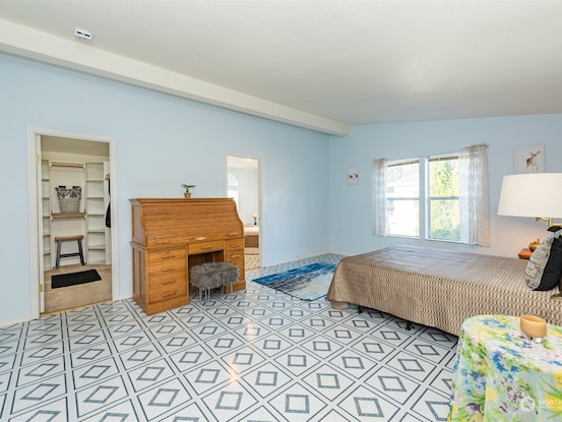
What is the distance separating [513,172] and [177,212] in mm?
4834

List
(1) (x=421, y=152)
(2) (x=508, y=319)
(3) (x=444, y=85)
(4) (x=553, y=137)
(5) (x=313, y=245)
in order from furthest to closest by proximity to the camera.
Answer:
(5) (x=313, y=245) → (1) (x=421, y=152) → (4) (x=553, y=137) → (3) (x=444, y=85) → (2) (x=508, y=319)

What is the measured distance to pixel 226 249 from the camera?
3.84 metres

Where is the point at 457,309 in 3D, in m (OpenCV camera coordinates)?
(1.44, 0.81, 2.38)

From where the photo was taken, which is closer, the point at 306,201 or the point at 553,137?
the point at 553,137

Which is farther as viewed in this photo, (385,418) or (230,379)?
(230,379)

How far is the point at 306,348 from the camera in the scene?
7.92ft

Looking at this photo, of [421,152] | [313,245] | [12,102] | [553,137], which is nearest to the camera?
[12,102]

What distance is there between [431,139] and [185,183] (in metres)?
4.23

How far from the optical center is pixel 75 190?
5354 millimetres

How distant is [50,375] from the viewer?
1.97 m

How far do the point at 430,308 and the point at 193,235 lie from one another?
266cm

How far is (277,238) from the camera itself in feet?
17.9

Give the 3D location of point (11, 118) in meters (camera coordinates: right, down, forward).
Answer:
(-2.70, -0.93, 2.72)

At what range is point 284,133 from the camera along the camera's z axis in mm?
5500

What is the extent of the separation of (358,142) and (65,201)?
5906 mm

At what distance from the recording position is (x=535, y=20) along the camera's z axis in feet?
6.94

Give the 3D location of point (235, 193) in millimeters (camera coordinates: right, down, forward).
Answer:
(-1564, -583, 9480)

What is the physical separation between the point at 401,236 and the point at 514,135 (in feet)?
7.51

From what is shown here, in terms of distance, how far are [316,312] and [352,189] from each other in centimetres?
354

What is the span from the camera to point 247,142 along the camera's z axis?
4.88 metres

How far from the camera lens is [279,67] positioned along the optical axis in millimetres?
3127

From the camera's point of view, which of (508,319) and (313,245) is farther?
(313,245)
